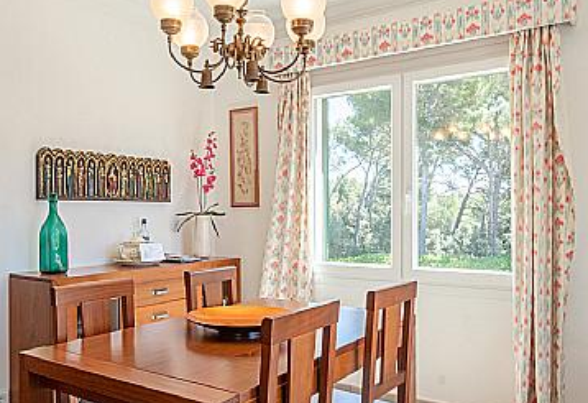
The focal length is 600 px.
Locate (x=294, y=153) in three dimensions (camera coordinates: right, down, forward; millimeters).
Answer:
(-6, -327, 4170)

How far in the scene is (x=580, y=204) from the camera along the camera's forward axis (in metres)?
3.34

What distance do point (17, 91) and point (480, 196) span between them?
2.75 meters

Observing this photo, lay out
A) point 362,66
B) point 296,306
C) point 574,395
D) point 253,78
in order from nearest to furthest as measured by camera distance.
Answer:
point 253,78, point 296,306, point 574,395, point 362,66

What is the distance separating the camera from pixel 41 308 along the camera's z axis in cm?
296

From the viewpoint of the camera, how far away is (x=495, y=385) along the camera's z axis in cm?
358

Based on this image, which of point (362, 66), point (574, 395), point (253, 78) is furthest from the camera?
point (362, 66)

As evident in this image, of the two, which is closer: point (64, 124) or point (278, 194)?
point (64, 124)

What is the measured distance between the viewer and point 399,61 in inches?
154

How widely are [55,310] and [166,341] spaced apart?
432mm

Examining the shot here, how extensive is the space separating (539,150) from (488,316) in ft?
3.29

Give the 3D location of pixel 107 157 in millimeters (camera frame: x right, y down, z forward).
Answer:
(-1214, -287, 3778)

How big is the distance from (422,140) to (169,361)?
97.3 inches

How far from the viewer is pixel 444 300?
376cm

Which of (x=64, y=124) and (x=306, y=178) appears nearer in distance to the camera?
(x=64, y=124)

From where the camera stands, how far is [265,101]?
14.6 feet

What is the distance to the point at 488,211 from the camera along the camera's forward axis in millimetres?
3653

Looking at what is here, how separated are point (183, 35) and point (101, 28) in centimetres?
172

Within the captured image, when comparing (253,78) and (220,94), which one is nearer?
(253,78)

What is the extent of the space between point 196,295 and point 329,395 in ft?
3.51

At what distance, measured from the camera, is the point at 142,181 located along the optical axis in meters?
4.04

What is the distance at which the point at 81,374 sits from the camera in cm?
175

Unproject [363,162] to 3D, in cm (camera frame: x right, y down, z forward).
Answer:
(46, -26, 410)
